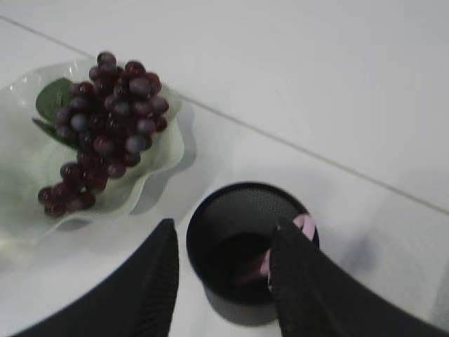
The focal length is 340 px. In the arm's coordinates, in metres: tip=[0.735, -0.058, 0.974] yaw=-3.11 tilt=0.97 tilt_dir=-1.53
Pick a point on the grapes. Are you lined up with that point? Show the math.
Grapes: pixel (105, 130)
Going straight down, the gripper lands at: (223, 282)
Offset right in the picture: about -0.102 m
Offset up in the picture: about 0.138 m
Picture right, in the arm's axes = (cos(yaw), sin(yaw)) = (cos(-3.11), sin(-3.11)) = (-1.000, -0.032)
Picture up, in the arm's axes = (-sin(yaw), cos(yaw)) = (0.032, -1.000)
Move = offset right * picture right + offset up * picture up = -0.102 * (-1.000, -0.032) + 0.138 * (0.032, -1.000) = (0.106, -0.135) m
Goal = tip + move = (0.735, -0.058) + (0.106, -0.135) = (0.841, -0.193) m
Length of the move = sqrt(0.106^2 + (-0.135)^2) = 0.172 m
Lined up (within 0.02 m)? 0.172 >= 0.02, so no
